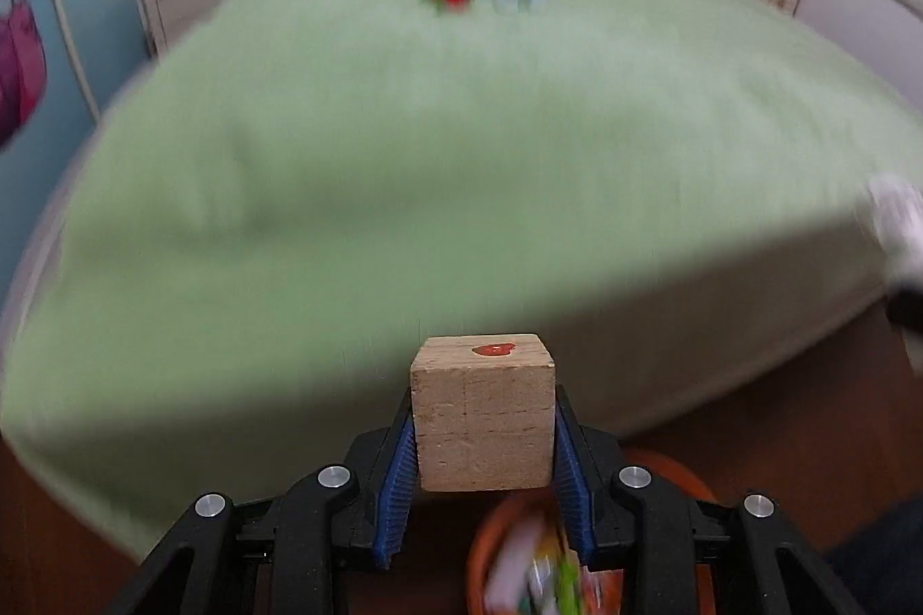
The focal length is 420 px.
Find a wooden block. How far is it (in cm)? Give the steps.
Location: (481, 392)
Edge pixels: (413, 415), (554, 410)
Apparent size = √((554 − 413)² + (415 − 410)²) = 141 px
Actual size ≈ 3.5 cm
Depth = focal length × actual size / apparent size = 420 × 3.5 / 141 = 10.4 cm
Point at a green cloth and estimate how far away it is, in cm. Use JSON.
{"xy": [348, 173], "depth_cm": 19.2}
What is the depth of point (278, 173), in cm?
18.9
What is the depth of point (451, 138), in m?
0.20
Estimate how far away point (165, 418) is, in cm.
14.5
